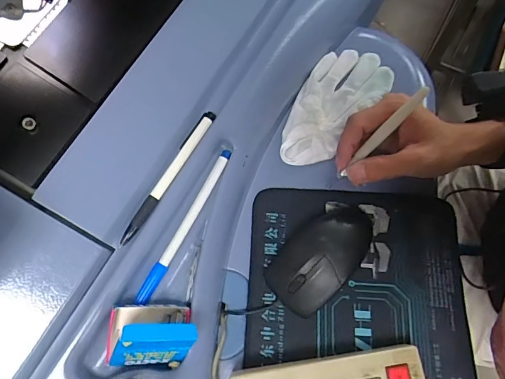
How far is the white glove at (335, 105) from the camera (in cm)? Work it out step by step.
Opposite edges: (375, 53), (282, 160)
Actual size parallel to the image plane ≈ 14.8 cm
Size in pixels = √((375 − 282)² + (160 − 53)²) = 142 px
Focal length ≈ 400 px
Depth = focal length × actual size ÷ size in pixels = 400 × 14.8 ÷ 142 = 41.7 cm
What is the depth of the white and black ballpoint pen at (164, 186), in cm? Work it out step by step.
Opposite edges: (211, 112), (121, 245)
Actual size parallel to the image plane ≈ 13.5 cm
Size in pixels = √((211 − 121)² + (245 − 112)²) = 161 px
Depth = focal length × actual size ÷ size in pixels = 400 × 13.5 ÷ 161 = 33.5 cm
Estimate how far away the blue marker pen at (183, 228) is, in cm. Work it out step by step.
Opposite edges: (230, 150), (138, 305)
Actual size parallel to the image plane ≈ 15.4 cm
Size in pixels = √((230 − 138)² + (305 − 150)²) = 180 px
Depth = focal length × actual size ÷ size in pixels = 400 × 15.4 ÷ 180 = 34.2 cm
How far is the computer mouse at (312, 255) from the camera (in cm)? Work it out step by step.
Opposite edges: (362, 211), (279, 301)
Actual size parallel to the image plane ≈ 11.1 cm
Size in pixels = √((362 − 279)² + (301 − 211)²) = 122 px
Depth = focal length × actual size ÷ size in pixels = 400 × 11.1 ÷ 122 = 36.4 cm
